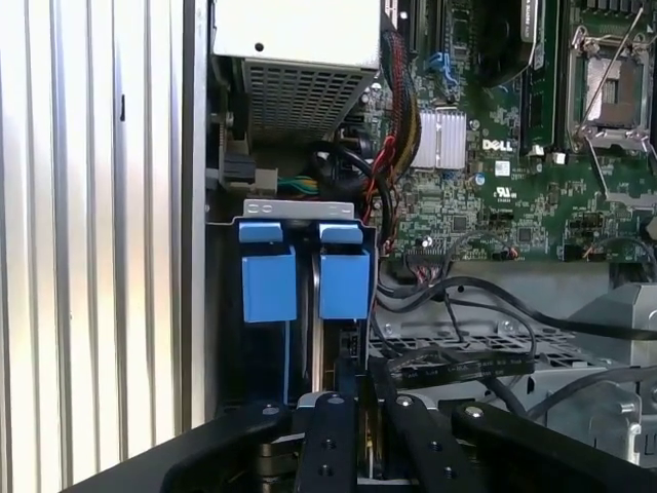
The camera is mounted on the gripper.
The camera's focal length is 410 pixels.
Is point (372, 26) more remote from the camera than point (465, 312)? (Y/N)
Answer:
N.
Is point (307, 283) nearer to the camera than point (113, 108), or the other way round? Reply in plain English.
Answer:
It's point (307, 283).
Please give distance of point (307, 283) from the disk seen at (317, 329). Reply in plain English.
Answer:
It's about 1.9 cm.
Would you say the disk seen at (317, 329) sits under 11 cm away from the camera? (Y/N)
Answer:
N.
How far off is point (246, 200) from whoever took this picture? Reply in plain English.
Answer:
Point (246, 200) sits about 15.8 cm away.
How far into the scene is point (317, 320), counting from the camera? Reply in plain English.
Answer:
It's about 16.7 cm away.
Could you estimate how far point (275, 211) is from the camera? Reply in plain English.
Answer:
Estimated at 16.0 cm.
